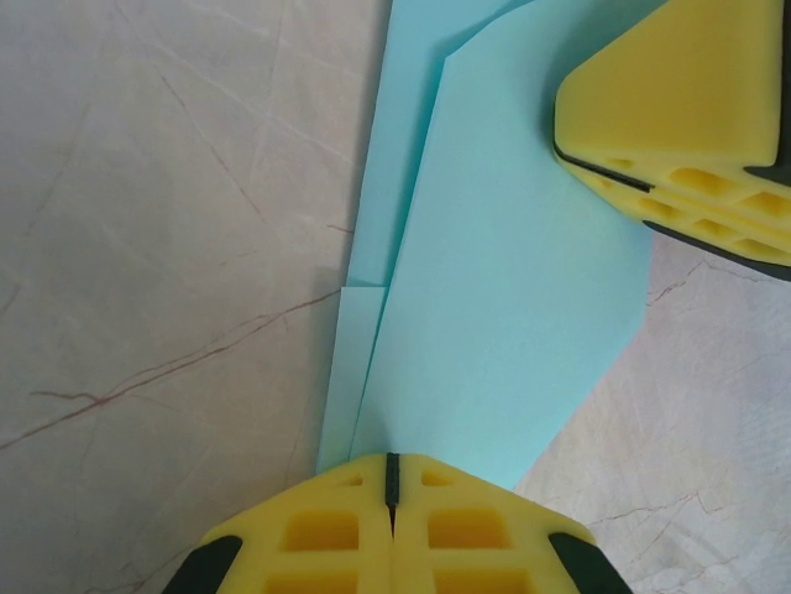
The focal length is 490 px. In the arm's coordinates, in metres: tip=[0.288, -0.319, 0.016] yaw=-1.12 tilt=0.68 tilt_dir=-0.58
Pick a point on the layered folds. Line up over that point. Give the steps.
Layered folds: pixel (494, 322)
Where the gripper would land: (386, 477)
Offset right in the picture ~ 0.026 m
Offset up in the picture ~ 0.029 m
Picture right, in the arm's axes = (cos(yaw), sin(yaw)) = (cos(-1.12), sin(-1.12)) = (0.436, -0.900)
Picture up, in the arm's axes = (-sin(yaw), cos(yaw)) = (0.900, 0.436)
Move = offset right * picture right + offset up * picture up = 0.026 * (0.436, -0.900) + 0.029 * (0.900, 0.436) = (0.037, -0.011) m
Target = tip + move = (0.288, -0.319) + (0.037, -0.011) = (0.325, -0.330) m
Distance to move = sqrt(0.037**2 + (-0.011)**2) = 0.039 m
Lined up before the move (within 0.02 m)? 0.039 >= 0.02, so no
